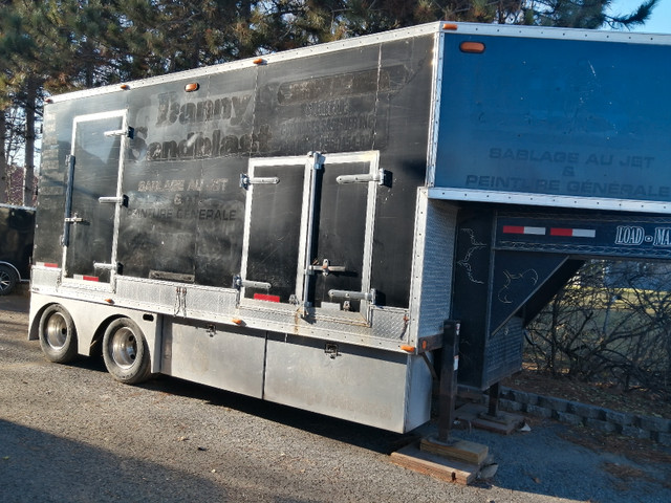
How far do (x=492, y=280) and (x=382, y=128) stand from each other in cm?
167

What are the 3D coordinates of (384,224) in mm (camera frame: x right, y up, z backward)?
(421, 231, -4895)

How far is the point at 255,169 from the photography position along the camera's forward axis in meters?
5.77

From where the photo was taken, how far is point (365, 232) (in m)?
4.98

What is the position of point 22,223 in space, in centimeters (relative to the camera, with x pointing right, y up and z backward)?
(-844, 75, -1527)

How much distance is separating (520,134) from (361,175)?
1378mm

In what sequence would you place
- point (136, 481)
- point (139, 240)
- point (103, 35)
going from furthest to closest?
point (103, 35) > point (139, 240) > point (136, 481)

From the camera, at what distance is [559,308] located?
8.35 m

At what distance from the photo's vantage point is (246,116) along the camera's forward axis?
5.90 m

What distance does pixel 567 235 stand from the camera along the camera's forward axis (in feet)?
15.6

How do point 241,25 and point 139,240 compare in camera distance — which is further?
point 241,25

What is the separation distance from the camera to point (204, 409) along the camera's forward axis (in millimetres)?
6250

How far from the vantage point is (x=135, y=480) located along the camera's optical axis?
428cm

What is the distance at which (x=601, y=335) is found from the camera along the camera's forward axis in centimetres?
805

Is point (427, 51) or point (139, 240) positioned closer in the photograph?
point (427, 51)

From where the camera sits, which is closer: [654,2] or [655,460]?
[655,460]

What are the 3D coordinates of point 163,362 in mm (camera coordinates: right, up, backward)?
(-2011, -1290, -6602)

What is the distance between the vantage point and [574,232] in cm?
472

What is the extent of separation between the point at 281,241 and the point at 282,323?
786 mm

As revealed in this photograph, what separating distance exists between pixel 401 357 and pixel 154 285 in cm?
314

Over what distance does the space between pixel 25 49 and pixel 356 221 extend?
9.98m

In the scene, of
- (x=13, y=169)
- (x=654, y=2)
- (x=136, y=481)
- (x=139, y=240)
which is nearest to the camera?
(x=136, y=481)

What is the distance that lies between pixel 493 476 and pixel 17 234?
573 inches
